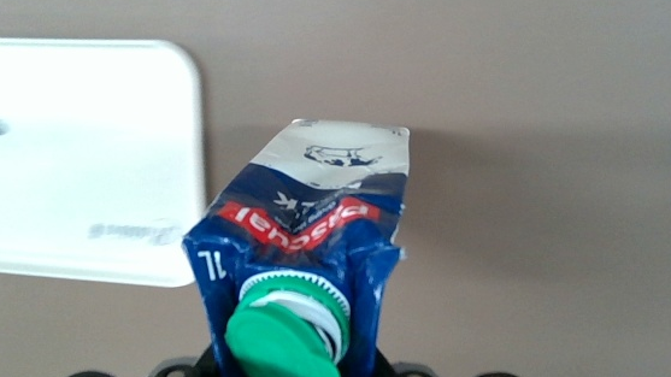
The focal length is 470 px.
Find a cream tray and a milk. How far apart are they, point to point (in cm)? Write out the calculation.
Cream tray: pixel (63, 170), depth ≈ 41.4 cm
Milk: pixel (310, 223), depth ≈ 12.2 cm
Gap across the image ≈ 23.4 cm
Depth gap = 41.4 - 12.2 = 29.2 cm
Straight-line distance = √(gap across the image² + depth gap²) = √(23.4² + 29.2²) = 37.4 cm
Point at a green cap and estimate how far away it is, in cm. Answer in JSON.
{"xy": [283, 345], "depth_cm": 10.1}
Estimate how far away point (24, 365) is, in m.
0.486
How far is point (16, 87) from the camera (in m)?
0.401
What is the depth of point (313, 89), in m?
0.374
